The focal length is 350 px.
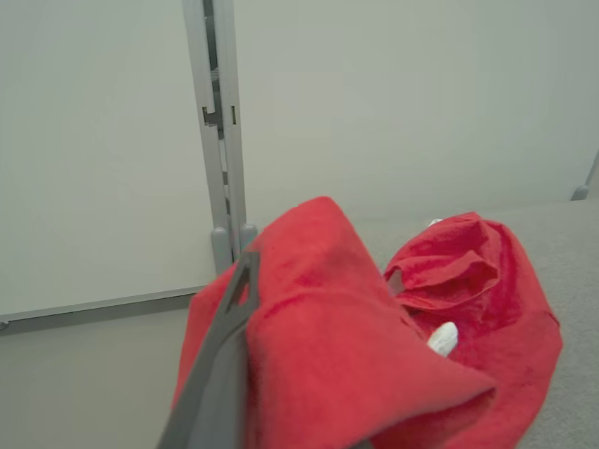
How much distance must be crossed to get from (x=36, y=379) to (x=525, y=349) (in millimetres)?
870

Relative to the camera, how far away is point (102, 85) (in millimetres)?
588

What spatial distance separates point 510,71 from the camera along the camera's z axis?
80.8 cm

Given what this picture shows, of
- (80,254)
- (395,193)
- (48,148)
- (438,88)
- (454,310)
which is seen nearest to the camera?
(454,310)

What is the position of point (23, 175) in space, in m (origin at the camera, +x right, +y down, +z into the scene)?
(-0.541, -0.098, 0.607)

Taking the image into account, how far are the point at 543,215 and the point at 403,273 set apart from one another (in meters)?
0.323

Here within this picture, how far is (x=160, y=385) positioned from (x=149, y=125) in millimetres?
529

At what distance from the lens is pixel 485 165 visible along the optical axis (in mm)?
908

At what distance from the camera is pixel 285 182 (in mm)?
777

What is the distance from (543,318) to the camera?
288mm

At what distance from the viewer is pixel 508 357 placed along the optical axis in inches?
10.66

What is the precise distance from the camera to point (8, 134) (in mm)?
570

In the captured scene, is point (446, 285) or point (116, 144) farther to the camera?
point (116, 144)

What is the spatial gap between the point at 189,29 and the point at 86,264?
54.3cm

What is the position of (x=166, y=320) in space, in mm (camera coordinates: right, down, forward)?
(-334, 245, 830)

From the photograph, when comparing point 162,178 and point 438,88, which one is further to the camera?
point 438,88

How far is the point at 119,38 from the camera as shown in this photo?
56.6cm

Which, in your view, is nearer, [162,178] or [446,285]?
[446,285]

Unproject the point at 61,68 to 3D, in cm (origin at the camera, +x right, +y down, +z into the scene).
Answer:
(-41.7, -27.7, 55.4)

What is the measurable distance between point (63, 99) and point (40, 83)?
0.044 m

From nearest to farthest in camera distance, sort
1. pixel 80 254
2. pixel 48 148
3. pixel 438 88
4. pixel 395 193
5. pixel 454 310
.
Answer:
pixel 454 310, pixel 48 148, pixel 80 254, pixel 438 88, pixel 395 193

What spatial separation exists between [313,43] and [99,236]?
594mm

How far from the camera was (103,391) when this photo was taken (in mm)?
649
